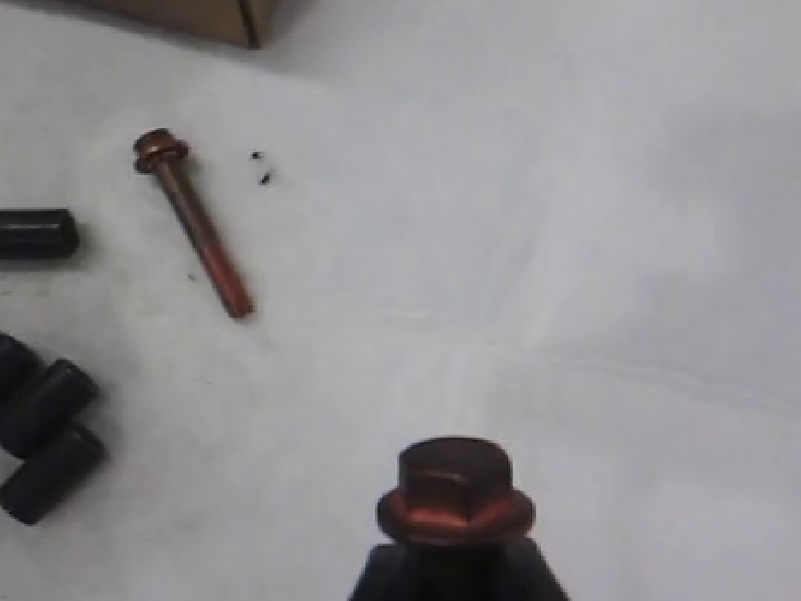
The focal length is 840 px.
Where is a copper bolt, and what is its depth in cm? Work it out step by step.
Pixel: (160, 151)
Edge pixels: (147, 134), (249, 294)
Span in pixels = sqrt((249 - 147)**2 + (294 - 134)**2) = 190 px
Real span ~ 6.4 cm
Depth = focal length * real span / span in pixels = 840 * 6.4 / 190 = 28.3 cm
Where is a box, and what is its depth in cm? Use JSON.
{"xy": [225, 5], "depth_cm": 28.2}
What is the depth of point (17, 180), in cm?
29.7
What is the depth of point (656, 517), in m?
0.297
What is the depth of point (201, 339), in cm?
29.5
